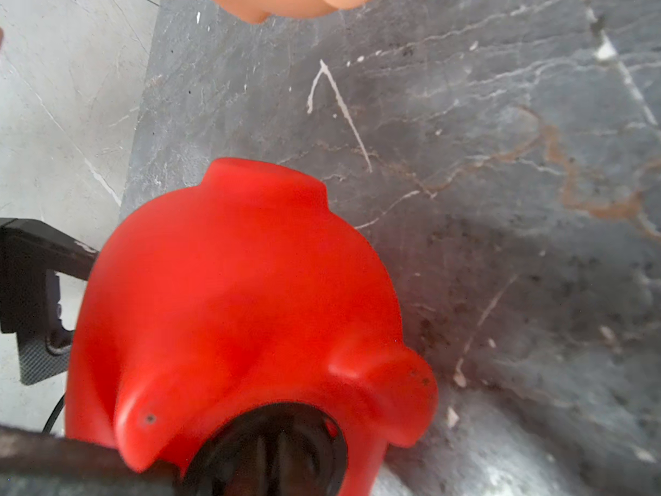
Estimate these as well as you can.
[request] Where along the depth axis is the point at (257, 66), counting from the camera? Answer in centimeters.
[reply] Roughly 22.9 cm from the viewpoint.
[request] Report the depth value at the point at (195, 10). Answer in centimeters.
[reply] 31.4 cm.
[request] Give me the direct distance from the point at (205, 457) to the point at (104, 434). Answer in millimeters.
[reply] It's about 26 mm.
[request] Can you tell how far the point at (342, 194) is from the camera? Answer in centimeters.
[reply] It's roughly 16.8 cm from the lens.
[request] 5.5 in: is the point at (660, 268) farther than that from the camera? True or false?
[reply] False
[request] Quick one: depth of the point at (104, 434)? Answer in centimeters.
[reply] Estimated at 7.9 cm.
